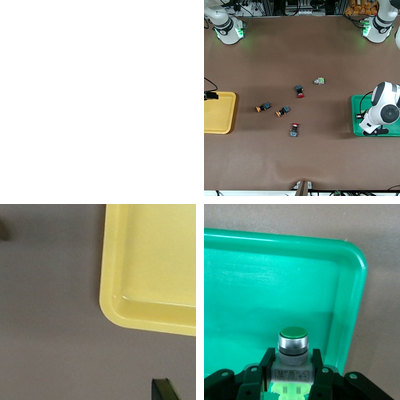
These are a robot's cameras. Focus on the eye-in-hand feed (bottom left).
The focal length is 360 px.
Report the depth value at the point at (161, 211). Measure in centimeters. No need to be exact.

40

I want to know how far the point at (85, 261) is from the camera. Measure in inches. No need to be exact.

17

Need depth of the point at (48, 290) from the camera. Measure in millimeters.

471

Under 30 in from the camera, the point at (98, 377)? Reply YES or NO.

YES

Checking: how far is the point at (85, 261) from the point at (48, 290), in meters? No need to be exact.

0.07

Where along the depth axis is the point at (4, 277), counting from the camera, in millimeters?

468

